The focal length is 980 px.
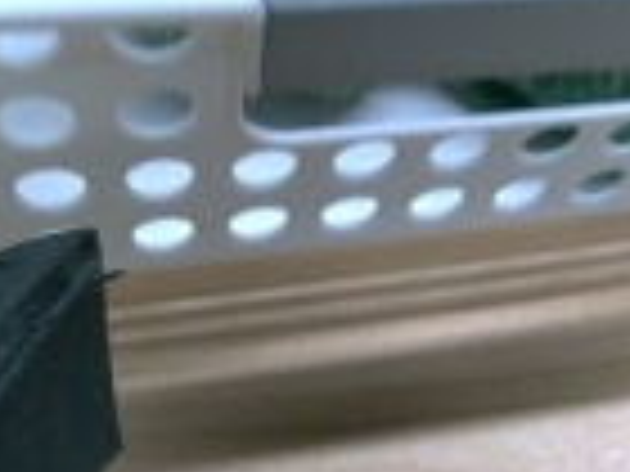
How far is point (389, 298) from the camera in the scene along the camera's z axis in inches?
6.40

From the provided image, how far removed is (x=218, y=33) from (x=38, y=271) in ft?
0.091

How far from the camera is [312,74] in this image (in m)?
0.100

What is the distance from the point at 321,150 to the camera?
0.133 m

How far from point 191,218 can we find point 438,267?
4.7cm

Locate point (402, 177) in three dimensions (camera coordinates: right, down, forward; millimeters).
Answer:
(13, -9, 143)

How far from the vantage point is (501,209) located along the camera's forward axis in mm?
159

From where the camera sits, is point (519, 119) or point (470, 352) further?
point (470, 352)

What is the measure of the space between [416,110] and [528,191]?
1.28 inches

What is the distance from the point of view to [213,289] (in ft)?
0.527

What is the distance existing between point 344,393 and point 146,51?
6.8cm

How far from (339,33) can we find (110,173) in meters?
0.045

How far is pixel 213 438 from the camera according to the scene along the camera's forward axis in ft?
0.485

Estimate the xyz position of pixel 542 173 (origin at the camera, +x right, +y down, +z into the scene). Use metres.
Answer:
(0.036, -0.010, 0.152)

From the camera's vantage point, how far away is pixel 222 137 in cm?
12.5

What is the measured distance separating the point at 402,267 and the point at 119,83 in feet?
0.233

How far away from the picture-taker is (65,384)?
0.088 m

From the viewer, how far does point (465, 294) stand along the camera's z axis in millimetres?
165

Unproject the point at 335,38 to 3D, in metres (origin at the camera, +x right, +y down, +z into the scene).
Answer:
(0.002, -0.019, 0.096)
